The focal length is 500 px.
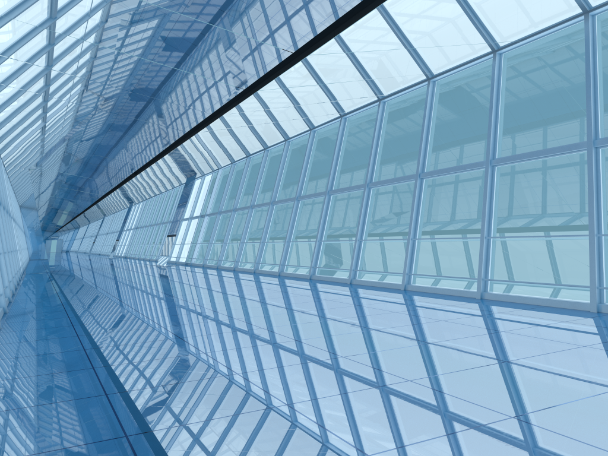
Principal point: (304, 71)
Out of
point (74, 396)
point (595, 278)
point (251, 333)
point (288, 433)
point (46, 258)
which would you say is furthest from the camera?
point (46, 258)

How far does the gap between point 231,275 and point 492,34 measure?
11450 millimetres

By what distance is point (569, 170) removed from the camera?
54.2 m

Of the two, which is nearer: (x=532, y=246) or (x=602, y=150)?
(x=532, y=246)

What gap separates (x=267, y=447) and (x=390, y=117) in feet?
151

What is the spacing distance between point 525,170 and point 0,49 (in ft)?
176

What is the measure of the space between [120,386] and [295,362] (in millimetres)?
1454

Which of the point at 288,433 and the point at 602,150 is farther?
the point at 602,150

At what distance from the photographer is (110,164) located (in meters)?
17.9

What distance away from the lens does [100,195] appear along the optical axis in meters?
28.2

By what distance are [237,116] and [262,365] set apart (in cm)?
706

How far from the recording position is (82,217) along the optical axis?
48.8m

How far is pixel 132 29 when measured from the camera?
7228 mm

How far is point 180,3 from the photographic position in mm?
6312

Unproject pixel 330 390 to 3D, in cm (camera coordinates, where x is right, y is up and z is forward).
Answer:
(19, -228, 359)

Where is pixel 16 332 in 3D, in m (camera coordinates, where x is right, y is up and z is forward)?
(-3.71, -3.38, 6.50)

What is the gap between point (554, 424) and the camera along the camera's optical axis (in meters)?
2.82

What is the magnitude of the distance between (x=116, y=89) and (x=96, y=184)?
51.4ft

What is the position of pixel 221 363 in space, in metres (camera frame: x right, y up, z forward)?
(-0.74, -2.61, 4.50)

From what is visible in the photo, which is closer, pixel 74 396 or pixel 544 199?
pixel 74 396

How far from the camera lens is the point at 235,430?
2.89 meters

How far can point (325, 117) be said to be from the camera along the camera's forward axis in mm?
14497

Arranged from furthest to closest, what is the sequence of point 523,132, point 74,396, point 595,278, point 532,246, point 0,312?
point 523,132 → point 532,246 → point 0,312 → point 595,278 → point 74,396
